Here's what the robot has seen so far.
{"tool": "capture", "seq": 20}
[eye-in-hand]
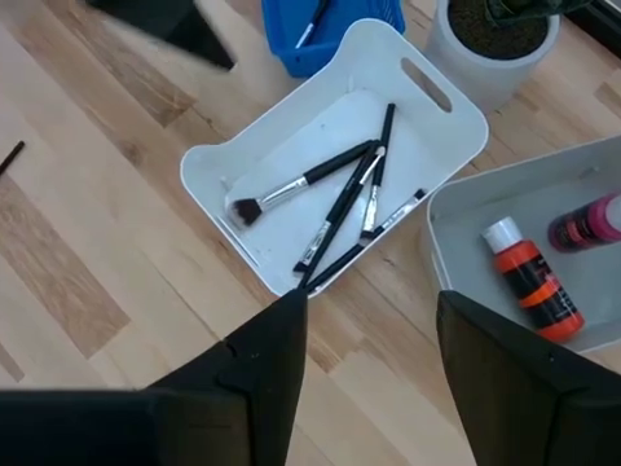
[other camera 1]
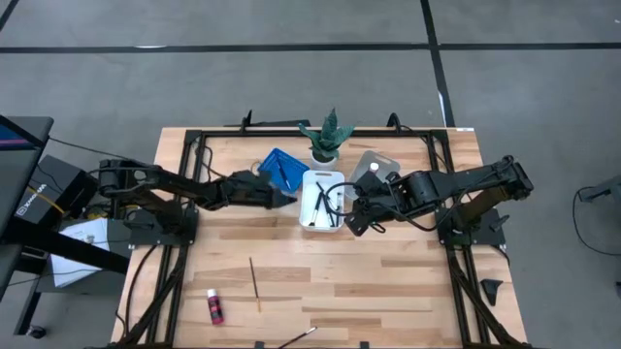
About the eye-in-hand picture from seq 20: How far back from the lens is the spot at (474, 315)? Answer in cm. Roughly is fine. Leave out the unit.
9
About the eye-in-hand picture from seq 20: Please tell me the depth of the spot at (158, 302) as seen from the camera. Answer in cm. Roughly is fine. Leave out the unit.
36
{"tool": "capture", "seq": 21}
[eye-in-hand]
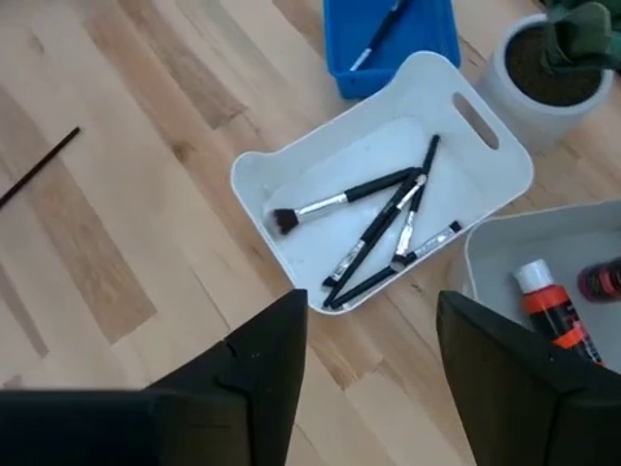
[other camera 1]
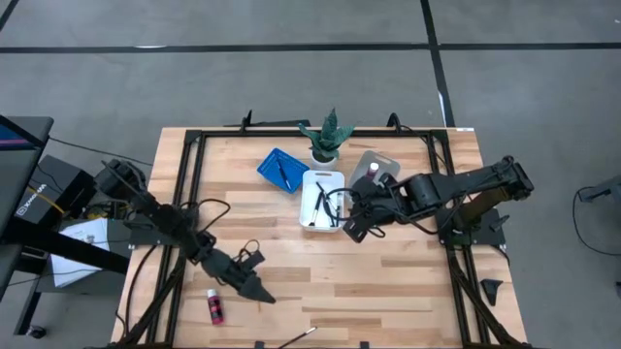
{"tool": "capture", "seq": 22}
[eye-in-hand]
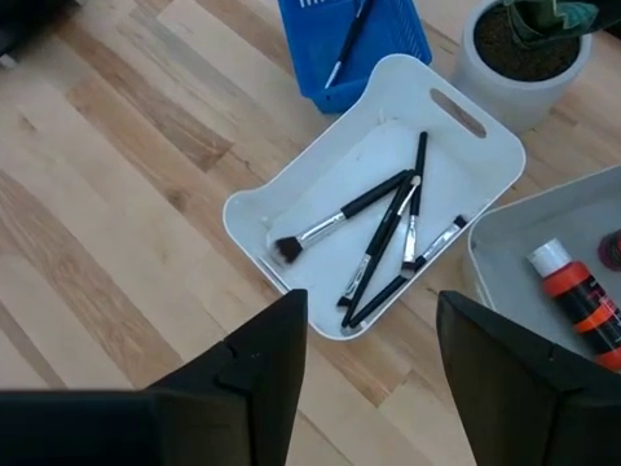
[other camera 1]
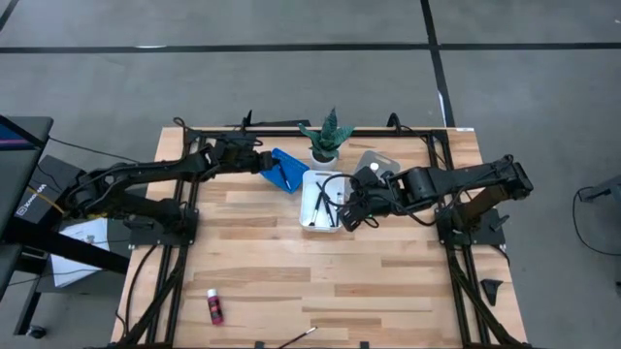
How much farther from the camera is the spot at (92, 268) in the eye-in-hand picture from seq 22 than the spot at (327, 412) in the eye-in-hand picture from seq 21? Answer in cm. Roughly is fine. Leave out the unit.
7
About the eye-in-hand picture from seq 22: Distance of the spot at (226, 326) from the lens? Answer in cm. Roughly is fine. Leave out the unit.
37
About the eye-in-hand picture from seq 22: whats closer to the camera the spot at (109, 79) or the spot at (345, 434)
spot at (345, 434)
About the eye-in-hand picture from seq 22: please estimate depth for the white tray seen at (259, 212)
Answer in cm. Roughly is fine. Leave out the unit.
35
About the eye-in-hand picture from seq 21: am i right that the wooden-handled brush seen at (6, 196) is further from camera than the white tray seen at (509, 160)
Yep
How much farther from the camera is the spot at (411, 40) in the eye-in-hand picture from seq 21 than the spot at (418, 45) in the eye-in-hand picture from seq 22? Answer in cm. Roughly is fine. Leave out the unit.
7
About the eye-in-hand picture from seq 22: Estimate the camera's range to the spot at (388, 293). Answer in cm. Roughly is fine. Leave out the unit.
35
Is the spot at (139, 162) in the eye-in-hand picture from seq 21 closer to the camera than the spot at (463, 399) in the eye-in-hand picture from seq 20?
Nope
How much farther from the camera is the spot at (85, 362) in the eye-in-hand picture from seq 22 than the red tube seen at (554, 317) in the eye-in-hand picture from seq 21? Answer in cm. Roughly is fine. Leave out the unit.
7
